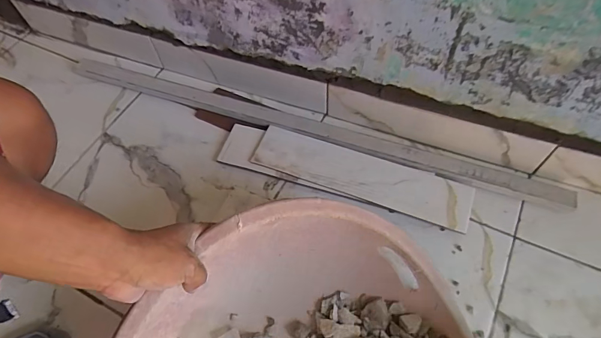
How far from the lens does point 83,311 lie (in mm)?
625

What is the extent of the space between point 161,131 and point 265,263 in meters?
0.41

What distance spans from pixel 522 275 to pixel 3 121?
72.4 cm

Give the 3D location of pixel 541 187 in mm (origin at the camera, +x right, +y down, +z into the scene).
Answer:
(423, 33, 672)

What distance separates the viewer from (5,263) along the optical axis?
31.1 centimetres

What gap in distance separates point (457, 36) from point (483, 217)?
1.042ft

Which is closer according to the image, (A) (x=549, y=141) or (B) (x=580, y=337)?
(B) (x=580, y=337)

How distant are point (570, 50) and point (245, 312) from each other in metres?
0.56

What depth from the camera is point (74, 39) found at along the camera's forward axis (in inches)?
38.74

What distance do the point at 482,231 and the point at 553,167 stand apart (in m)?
0.17

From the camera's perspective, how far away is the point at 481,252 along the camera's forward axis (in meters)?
0.64

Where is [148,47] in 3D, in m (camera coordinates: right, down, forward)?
(-0.349, -0.279, 0.880)

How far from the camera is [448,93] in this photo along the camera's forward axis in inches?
24.79

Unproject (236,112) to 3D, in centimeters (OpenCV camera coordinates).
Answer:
(-13.4, -11.9, 80.6)

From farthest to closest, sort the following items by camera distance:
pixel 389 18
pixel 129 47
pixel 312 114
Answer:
pixel 129 47, pixel 312 114, pixel 389 18

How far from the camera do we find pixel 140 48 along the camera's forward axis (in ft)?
2.93

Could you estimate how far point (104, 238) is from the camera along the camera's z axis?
34.2 cm

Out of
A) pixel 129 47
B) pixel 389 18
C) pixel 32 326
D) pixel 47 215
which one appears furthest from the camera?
pixel 129 47

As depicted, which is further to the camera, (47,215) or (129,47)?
(129,47)

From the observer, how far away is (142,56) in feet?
2.99

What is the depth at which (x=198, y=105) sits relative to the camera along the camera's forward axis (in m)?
0.83

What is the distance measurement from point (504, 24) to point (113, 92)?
796 mm

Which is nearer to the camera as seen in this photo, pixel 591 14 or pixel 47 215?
pixel 47 215
